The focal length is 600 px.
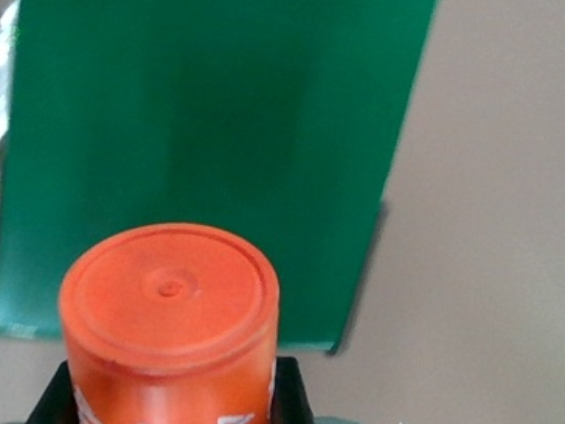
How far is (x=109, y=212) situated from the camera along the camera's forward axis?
0.222 meters

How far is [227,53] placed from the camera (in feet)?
0.686

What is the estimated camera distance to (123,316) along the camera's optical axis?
0.117 m

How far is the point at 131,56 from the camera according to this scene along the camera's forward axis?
0.200 meters

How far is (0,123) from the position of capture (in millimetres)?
198

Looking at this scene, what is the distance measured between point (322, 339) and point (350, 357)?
110mm

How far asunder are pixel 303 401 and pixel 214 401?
0.032 metres

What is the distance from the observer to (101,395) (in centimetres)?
11.5

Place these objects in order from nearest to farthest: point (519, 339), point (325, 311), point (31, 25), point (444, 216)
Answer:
point (31, 25), point (325, 311), point (444, 216), point (519, 339)

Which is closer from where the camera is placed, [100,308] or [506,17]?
[100,308]

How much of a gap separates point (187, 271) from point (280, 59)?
11.2cm

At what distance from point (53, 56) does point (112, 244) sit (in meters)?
0.092

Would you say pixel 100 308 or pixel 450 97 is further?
pixel 450 97

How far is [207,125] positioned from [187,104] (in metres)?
0.011

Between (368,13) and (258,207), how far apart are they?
8.4 centimetres

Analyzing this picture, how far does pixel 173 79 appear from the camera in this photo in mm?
208

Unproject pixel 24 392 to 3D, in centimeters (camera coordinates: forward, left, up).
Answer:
(32.5, 14.2, -9.9)

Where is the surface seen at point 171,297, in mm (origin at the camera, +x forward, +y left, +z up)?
(121, 22, -17)

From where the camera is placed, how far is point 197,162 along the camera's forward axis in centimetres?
22.3

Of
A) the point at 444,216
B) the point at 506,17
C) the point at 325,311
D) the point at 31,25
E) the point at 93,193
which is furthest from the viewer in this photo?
the point at 444,216

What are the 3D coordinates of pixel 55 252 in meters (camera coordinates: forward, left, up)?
(0.223, 0.087, -0.015)

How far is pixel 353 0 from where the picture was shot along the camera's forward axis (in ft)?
0.698

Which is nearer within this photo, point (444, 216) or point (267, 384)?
point (267, 384)
